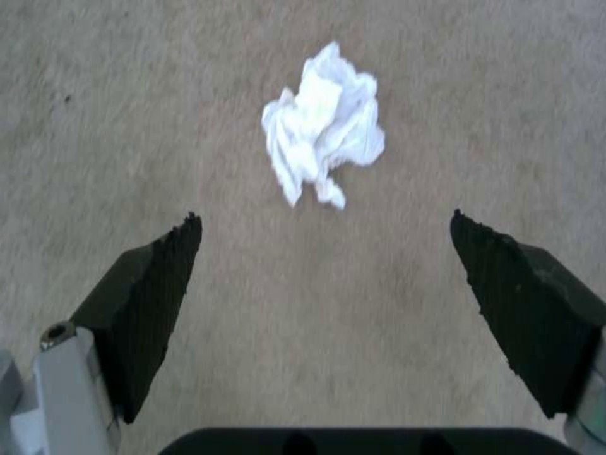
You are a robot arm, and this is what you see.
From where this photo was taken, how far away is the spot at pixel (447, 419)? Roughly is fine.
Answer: ~26 centimeters
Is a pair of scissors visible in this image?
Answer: No, there is no pair of scissors visible in this image.
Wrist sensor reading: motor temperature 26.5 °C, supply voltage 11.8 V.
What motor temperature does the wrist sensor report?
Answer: The wrist sensor reports a motor temperature of 26.5 °C.
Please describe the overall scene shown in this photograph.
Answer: A crumpled, white, tissue-like item lies on a plain beige-brown surface that resembles carpet. Two dark gripper fingers with grey mounts extend into view from the left and right sides. A black, rounded part is visible along the bottom edge.
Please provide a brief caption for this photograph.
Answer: Crumpled white tissue before a gripper
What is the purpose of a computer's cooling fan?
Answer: A cooling fan moves air through a computer to carry heat away from its components.
